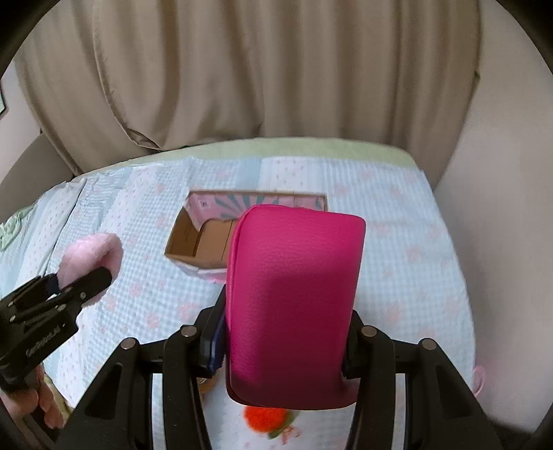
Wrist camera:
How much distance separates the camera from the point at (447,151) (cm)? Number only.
58
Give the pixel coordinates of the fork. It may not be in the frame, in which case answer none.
none
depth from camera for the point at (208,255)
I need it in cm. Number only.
48
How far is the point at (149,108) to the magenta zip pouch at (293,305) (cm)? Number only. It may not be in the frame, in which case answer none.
88
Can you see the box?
yes
